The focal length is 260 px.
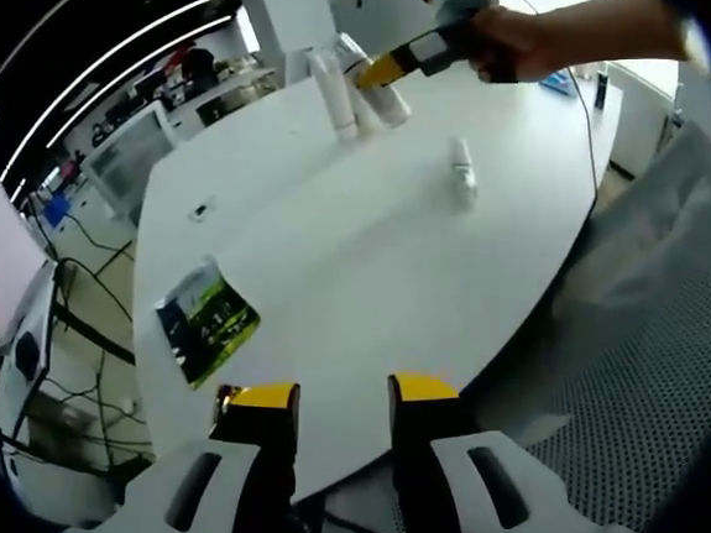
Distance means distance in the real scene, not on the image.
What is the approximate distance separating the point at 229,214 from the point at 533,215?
0.440 m

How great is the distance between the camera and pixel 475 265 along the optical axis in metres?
0.244

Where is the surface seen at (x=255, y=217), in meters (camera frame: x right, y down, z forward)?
(-0.147, -0.072, 0.362)

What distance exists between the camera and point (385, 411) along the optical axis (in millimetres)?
183

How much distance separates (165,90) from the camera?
269.4 centimetres

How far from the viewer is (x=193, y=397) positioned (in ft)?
0.693

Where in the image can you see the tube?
[338, 93]

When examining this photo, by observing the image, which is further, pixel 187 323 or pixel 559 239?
pixel 187 323

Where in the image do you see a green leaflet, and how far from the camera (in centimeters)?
[207, 320], 26.2 centimeters

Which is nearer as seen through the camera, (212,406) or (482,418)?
(482,418)

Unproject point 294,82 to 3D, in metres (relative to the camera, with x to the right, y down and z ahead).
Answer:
(-0.406, -1.262, 1.443)

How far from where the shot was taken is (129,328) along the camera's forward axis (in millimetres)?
1287

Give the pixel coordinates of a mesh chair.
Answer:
[644,370]

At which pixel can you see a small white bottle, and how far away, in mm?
(460, 167), 296 mm

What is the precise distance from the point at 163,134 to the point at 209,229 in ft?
2.907

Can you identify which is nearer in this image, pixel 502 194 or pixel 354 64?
pixel 354 64

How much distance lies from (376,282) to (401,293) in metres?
0.028

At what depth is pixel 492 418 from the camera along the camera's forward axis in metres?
0.161

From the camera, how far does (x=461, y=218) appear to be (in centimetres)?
28.3

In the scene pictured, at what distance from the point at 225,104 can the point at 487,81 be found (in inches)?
169.90

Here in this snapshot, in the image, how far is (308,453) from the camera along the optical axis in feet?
0.560
